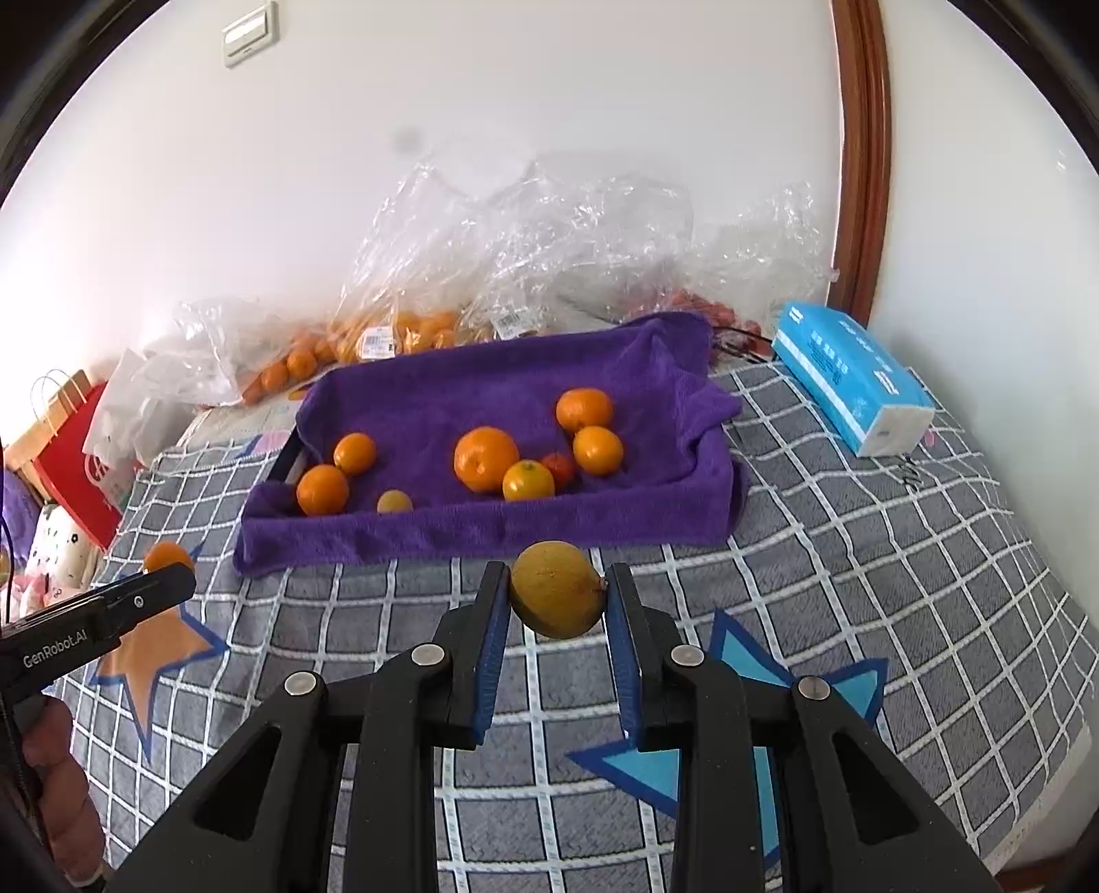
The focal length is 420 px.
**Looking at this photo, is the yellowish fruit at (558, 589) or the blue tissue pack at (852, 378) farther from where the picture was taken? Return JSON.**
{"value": "blue tissue pack"}

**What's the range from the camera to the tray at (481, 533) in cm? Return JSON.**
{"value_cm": 23.8}

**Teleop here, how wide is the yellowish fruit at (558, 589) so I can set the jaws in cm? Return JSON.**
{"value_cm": 2.3}

